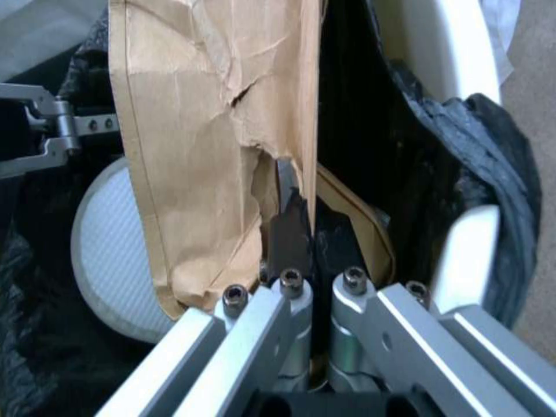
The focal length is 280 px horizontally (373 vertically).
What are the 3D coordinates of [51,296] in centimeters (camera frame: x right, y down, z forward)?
(-14.9, 4.3, 18.4)

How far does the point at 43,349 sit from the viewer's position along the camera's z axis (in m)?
0.167

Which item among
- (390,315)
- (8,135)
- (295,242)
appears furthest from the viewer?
(8,135)

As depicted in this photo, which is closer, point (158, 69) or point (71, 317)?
point (158, 69)

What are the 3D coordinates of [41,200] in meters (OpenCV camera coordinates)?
(-0.166, -0.005, 0.196)

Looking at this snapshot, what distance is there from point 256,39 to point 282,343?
94mm

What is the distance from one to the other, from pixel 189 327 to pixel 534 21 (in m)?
0.948

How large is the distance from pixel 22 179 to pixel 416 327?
241 mm

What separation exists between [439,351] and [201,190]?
0.105 metres

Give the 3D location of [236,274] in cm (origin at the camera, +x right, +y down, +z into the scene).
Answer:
(-2.0, 2.3, 13.3)

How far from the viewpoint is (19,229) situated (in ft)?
0.607

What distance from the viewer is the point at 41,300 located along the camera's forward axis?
0.178 metres

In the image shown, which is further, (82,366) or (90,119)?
(90,119)

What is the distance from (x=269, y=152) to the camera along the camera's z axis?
12.8 centimetres

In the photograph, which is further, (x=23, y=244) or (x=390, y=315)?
(x=23, y=244)

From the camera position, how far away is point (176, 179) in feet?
0.430

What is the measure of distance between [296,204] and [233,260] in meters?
0.040

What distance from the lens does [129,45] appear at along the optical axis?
0.123 metres

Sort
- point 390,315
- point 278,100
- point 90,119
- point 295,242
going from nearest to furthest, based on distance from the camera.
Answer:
1. point 390,315
2. point 295,242
3. point 278,100
4. point 90,119

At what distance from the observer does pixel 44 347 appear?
0.167 m

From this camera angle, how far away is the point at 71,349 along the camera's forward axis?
17.6 cm

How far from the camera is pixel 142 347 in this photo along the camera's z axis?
0.662 ft

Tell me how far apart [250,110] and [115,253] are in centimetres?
14.7
